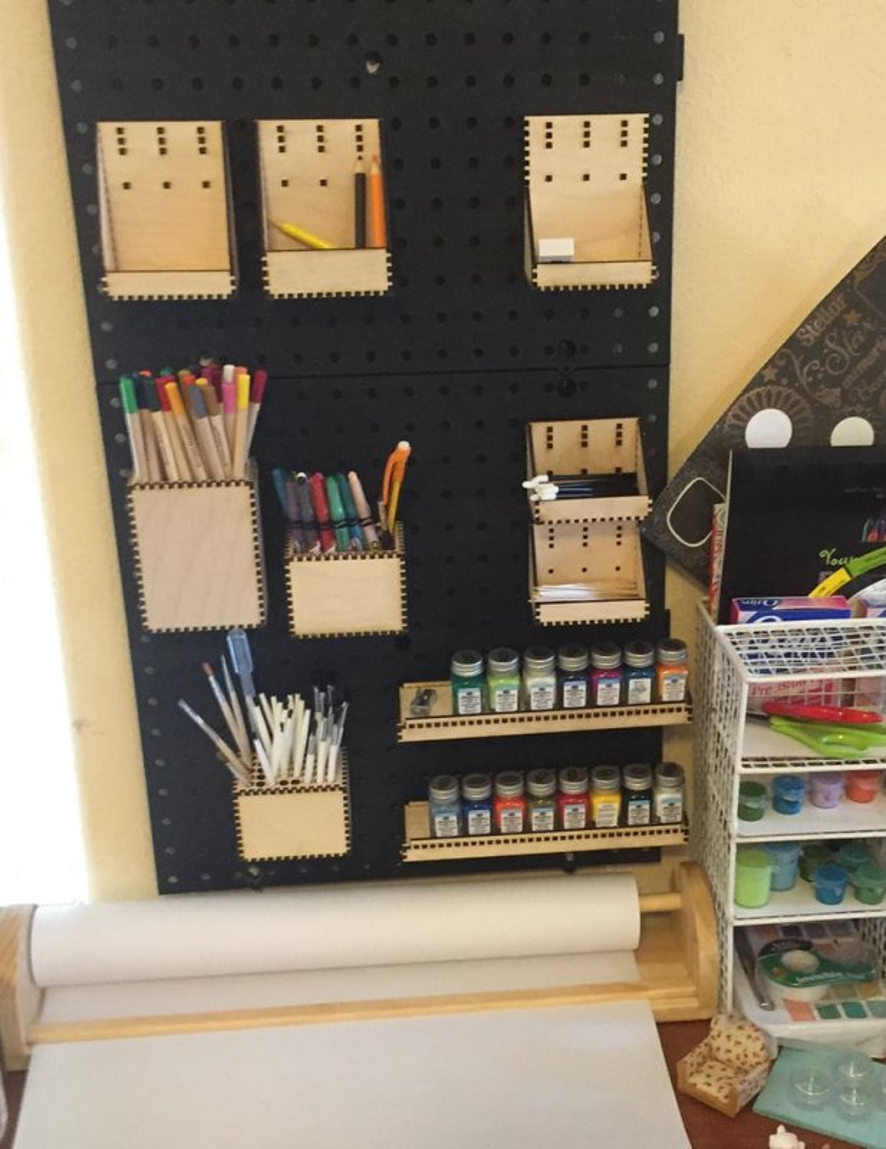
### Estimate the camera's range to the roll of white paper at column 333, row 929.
The camera is 4.2 feet from the roll of white paper at column 333, row 929.

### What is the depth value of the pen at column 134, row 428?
Maybe 3.8 feet.

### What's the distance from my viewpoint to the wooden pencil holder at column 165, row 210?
Estimated at 3.8 feet.

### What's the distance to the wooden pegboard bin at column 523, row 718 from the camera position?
Roughly 4.1 feet.

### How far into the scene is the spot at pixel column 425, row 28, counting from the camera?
3.8 feet, roughly.

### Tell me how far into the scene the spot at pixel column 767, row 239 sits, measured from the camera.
4.0 feet, roughly.

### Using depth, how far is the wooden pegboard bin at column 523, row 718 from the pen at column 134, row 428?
They're about 1.1 feet apart.

